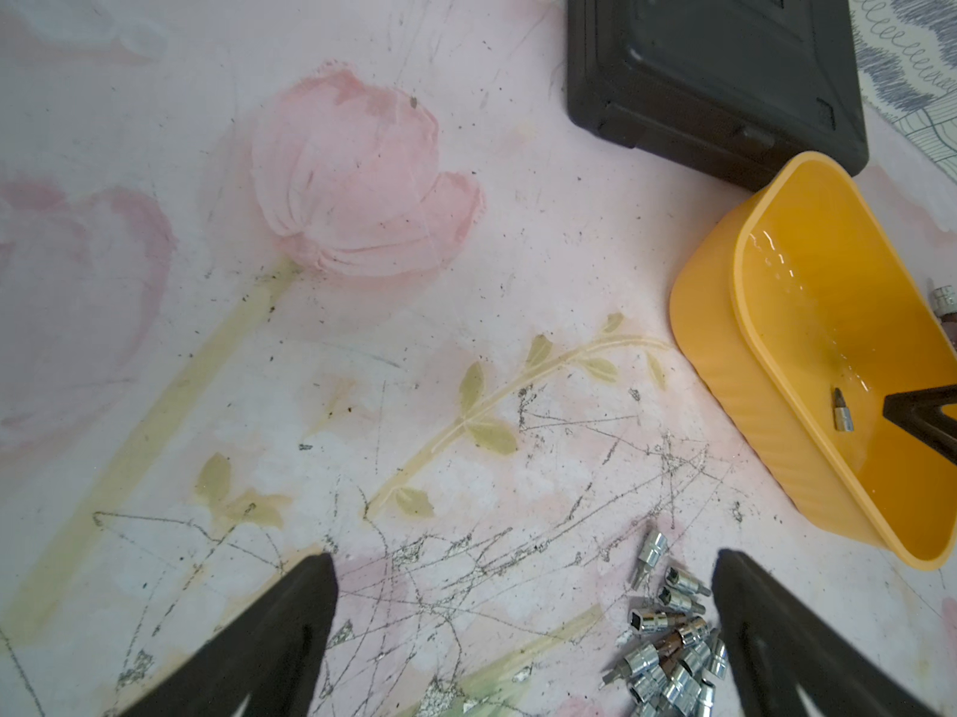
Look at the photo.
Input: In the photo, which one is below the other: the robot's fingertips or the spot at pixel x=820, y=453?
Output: the robot's fingertips
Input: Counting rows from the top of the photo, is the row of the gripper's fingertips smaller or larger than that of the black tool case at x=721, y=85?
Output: larger
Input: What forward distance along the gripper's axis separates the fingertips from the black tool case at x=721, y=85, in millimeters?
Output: 214
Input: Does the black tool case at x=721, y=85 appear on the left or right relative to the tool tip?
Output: right
